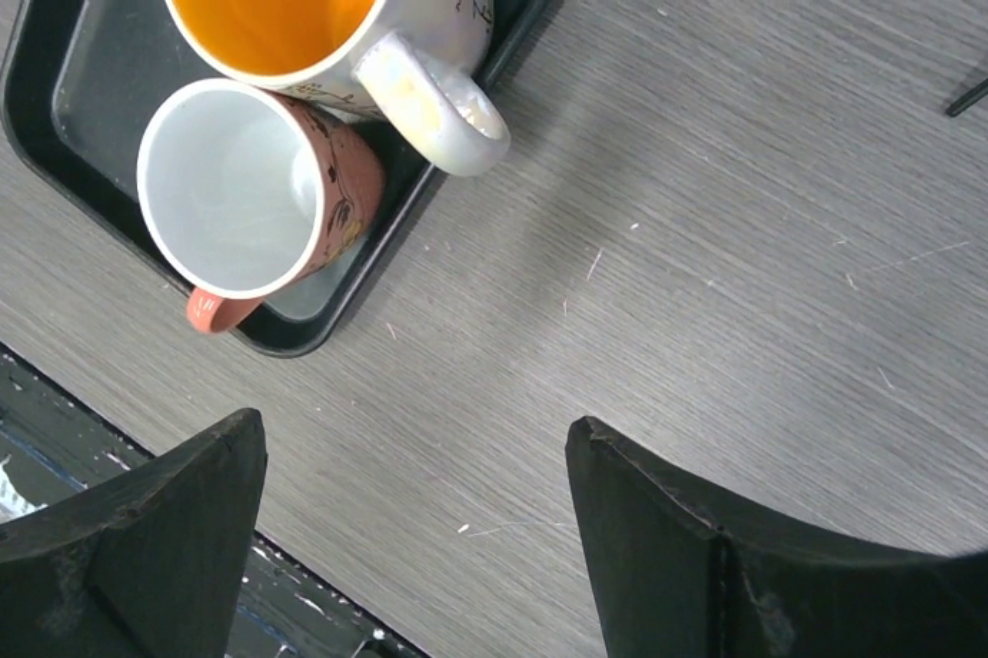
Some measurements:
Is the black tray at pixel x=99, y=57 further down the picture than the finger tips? No.
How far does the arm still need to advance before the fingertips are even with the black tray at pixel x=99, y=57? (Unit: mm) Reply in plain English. Depth-wise, along the approach, the black tray at pixel x=99, y=57 lies in front of the fingers by 273 millimeters.
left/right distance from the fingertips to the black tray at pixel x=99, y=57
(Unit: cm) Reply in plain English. For the fingers to line up with the black tray at pixel x=99, y=57, the hand should shift 18.4 centimeters left.
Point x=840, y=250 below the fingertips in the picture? No.
